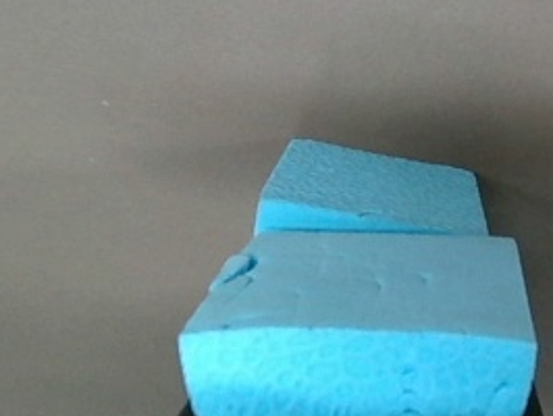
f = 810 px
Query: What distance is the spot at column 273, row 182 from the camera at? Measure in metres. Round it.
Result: about 0.21 metres
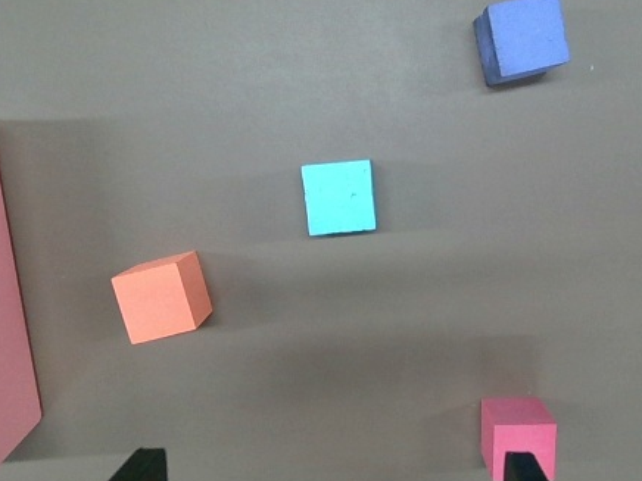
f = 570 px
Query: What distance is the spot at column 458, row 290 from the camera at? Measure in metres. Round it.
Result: about 0.55 metres
